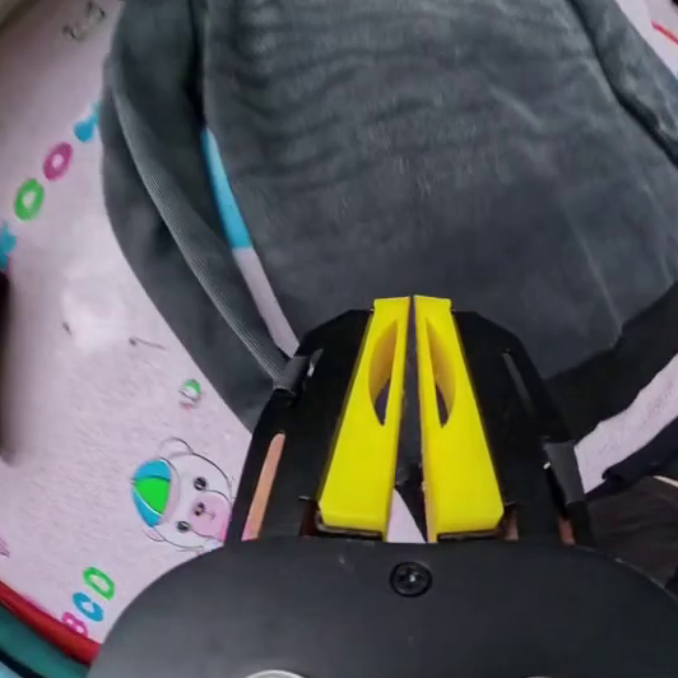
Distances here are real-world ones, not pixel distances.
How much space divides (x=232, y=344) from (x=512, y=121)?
1.103ft

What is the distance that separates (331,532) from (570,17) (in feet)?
1.901

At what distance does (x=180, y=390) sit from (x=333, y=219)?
19.7 centimetres

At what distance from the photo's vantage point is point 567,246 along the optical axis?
0.953 ft

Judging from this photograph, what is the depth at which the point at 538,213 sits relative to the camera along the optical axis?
0.946 ft

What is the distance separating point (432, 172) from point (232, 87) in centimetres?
20.4

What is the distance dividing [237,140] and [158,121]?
0.072 m

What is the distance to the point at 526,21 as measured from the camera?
0.279 m

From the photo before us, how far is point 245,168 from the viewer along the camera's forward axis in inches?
11.19

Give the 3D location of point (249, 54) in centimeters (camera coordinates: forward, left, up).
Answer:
(27.6, 9.9, 26.9)

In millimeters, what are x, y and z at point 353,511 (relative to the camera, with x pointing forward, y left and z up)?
(66, -2, -34)

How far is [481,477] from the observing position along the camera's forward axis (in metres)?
0.067

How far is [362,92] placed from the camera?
0.921 ft

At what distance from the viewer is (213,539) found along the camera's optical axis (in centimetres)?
30.5

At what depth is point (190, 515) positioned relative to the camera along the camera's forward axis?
0.306m

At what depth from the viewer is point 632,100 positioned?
0.912 ft

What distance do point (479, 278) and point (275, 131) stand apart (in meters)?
0.222

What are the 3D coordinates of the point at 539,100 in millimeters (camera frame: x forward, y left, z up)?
(284, -205, 253)
